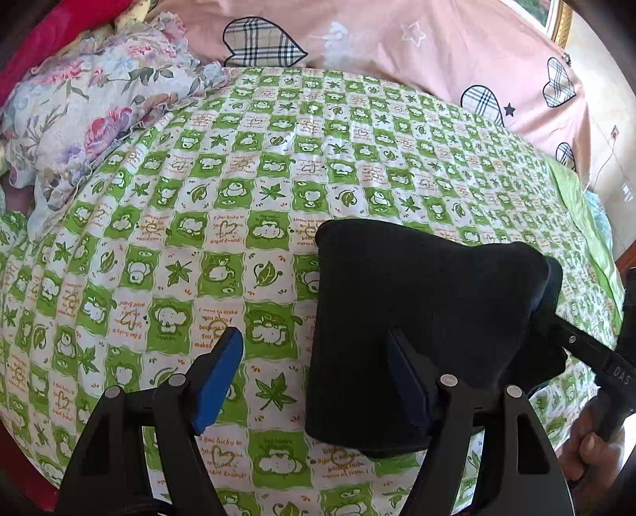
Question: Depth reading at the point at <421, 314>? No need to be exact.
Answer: 13 cm

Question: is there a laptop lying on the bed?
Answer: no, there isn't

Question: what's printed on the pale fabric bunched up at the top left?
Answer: it has a floral print with pink flowers and green leaves.

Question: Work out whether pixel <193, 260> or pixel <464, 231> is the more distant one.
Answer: pixel <464, 231>

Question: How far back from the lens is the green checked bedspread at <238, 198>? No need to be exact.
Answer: 24 cm

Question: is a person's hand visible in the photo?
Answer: yes, at the lower right

